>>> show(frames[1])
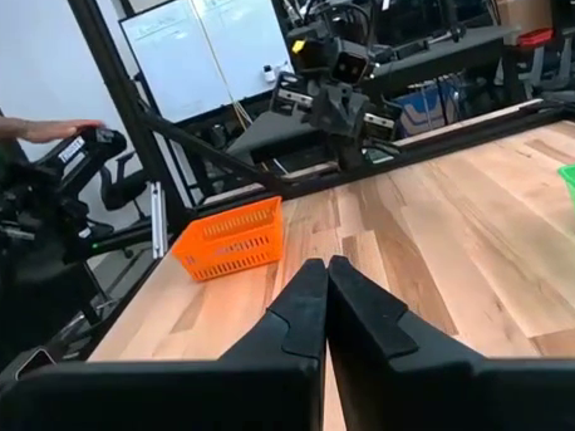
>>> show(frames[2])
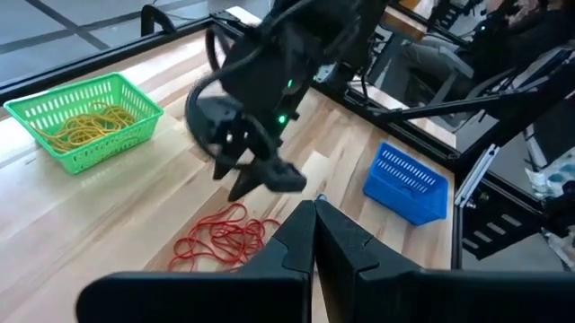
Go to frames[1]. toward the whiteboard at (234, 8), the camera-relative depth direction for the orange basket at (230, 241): farther
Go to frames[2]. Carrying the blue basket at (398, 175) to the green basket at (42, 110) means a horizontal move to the left in the frame.
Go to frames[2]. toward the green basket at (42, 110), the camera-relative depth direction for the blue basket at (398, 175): closer
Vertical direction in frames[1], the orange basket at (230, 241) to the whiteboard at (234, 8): up.
